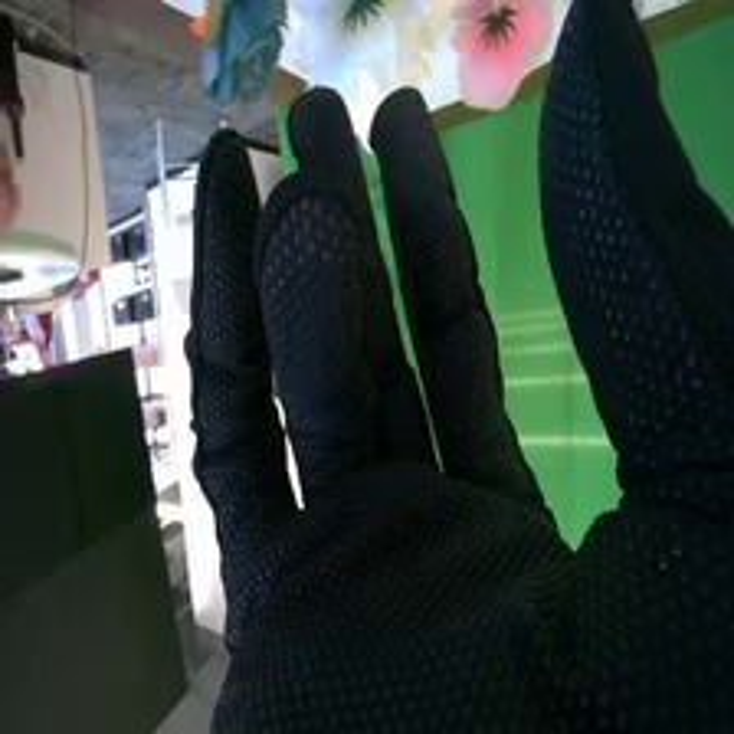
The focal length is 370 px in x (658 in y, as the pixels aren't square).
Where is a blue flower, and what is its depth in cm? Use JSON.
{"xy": [247, 54], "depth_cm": 13.0}
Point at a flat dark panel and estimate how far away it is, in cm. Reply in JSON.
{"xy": [83, 525], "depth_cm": 53.7}
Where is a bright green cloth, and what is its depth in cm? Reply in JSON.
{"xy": [532, 352], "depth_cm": 72.0}
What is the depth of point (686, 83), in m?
0.56
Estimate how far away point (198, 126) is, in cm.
261.8
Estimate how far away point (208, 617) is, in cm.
371.4
